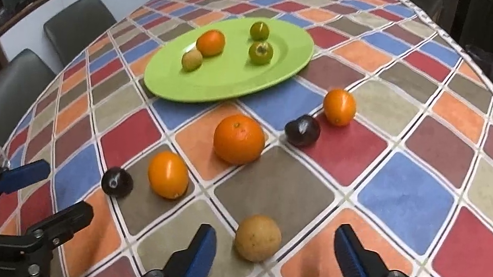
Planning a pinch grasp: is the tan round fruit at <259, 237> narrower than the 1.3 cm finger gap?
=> No
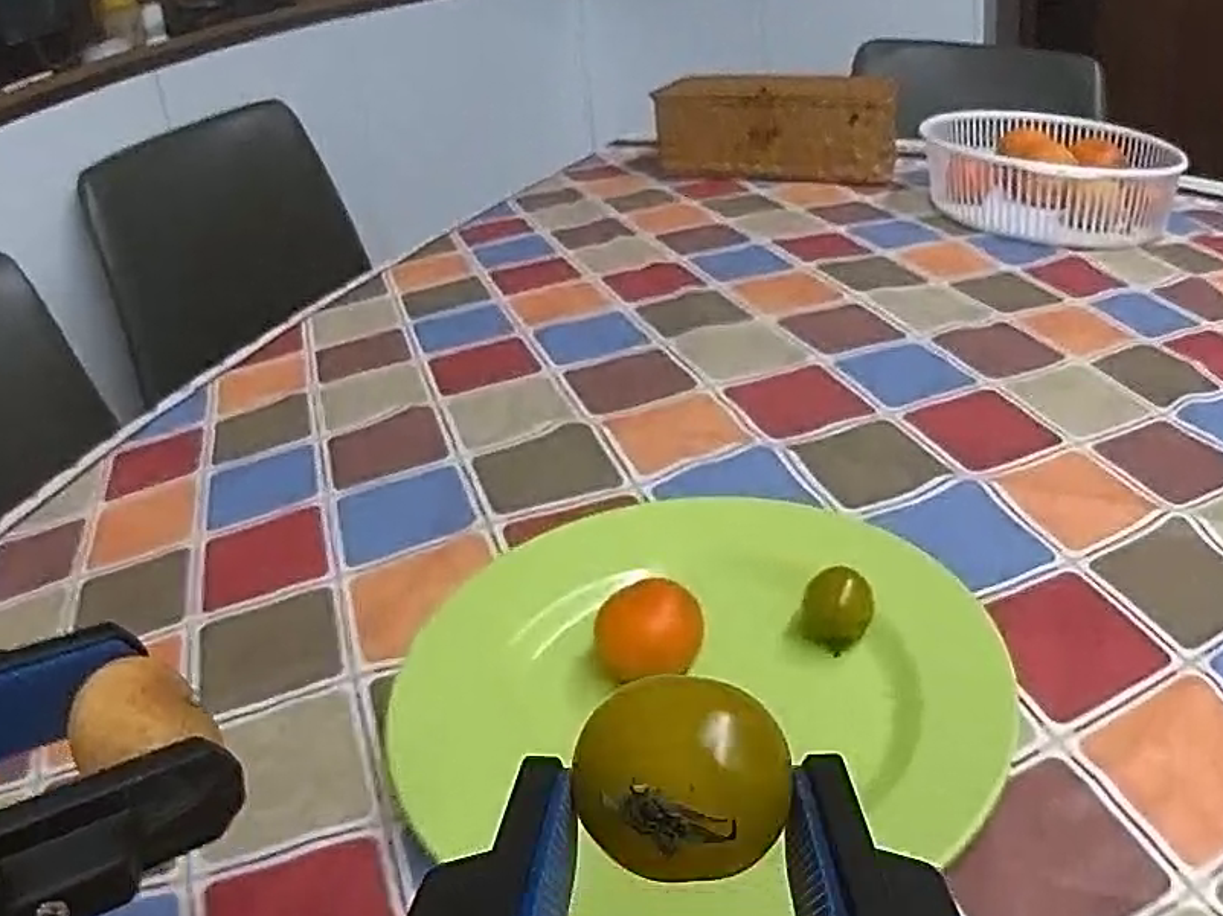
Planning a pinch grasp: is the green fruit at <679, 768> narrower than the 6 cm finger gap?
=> Yes
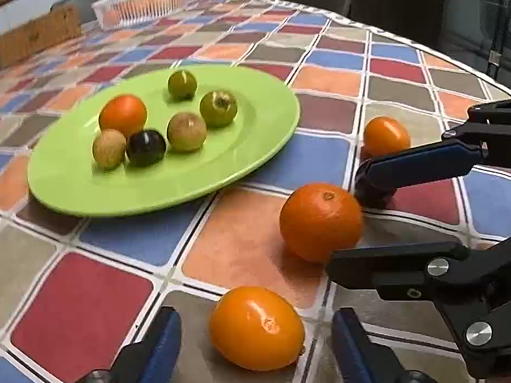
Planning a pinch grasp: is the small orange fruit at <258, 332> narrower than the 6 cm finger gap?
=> Yes
